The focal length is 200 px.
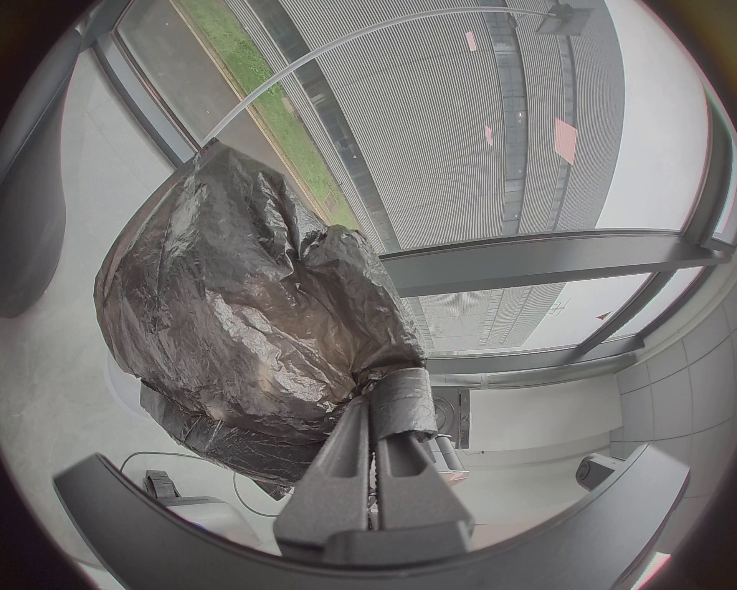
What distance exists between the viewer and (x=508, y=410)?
1621 millimetres

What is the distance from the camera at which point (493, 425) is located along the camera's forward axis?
1.619m

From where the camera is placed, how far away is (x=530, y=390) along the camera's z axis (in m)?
1.607

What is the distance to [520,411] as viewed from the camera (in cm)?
157.0

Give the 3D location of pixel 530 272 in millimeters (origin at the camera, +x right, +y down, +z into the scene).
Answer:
(520, -76, 527)

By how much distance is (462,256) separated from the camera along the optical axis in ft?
2.136

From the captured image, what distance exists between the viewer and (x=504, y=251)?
0.596m

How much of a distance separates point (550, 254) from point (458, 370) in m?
1.739

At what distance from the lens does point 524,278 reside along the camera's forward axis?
0.541m

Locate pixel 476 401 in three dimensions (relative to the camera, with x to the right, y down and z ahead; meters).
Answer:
(1.123, 1.093, 1.770)

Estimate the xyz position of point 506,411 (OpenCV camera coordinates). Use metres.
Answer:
(1.426, 1.189, 1.624)

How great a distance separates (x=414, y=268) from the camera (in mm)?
701

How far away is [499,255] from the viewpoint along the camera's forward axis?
1.964 ft
